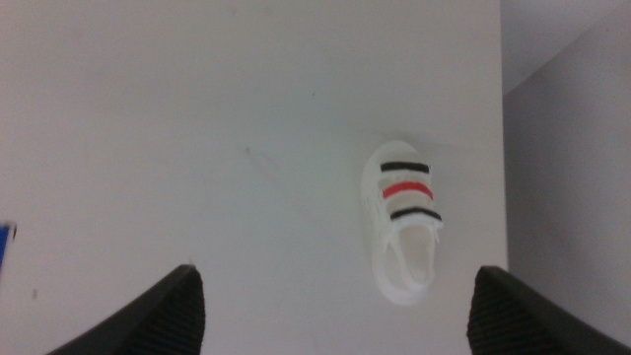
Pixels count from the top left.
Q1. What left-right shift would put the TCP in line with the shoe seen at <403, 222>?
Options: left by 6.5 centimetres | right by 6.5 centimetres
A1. right by 6.5 centimetres

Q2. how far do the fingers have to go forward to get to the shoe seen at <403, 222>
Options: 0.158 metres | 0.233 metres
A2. 0.233 metres

